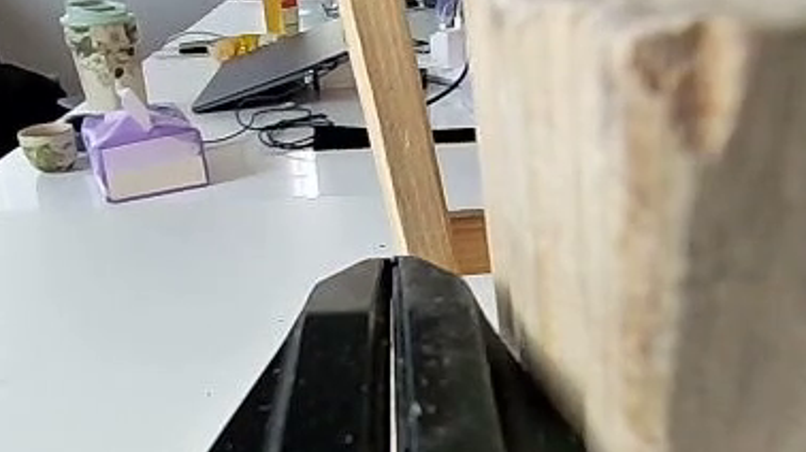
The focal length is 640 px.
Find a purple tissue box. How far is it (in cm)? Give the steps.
Pixel: (137, 160)
Edges: (90, 162), (201, 141)
Apparent span = √((201 − 90)² + (162 − 141)²) = 113 px
True span ≈ 10.3 cm
Distance = focal length × true span ÷ apparent span = 640 × 10.3 ÷ 113 = 58.3 cm
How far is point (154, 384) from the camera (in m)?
0.376
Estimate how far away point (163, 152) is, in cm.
62.3
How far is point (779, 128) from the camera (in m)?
0.046
